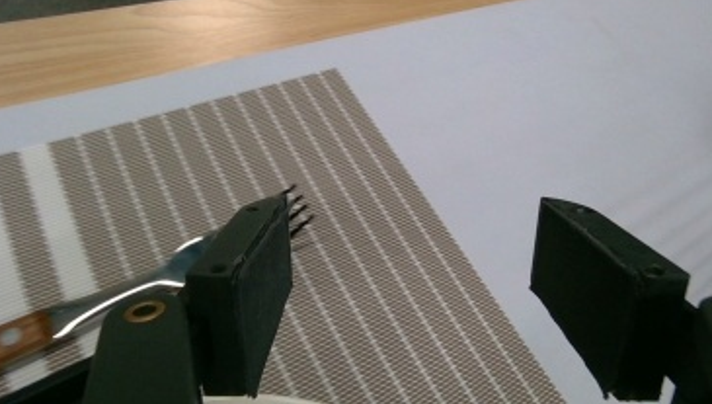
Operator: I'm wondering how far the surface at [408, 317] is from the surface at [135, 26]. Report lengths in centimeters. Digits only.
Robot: 24.4
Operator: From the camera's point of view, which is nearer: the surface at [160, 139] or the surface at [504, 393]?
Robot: surface at [504, 393]
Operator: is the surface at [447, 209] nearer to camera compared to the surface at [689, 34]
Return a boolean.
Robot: True
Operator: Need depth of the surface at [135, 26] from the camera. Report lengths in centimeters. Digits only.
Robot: 27.3
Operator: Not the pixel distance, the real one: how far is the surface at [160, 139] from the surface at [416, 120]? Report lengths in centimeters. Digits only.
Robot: 13.7
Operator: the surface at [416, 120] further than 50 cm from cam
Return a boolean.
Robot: False
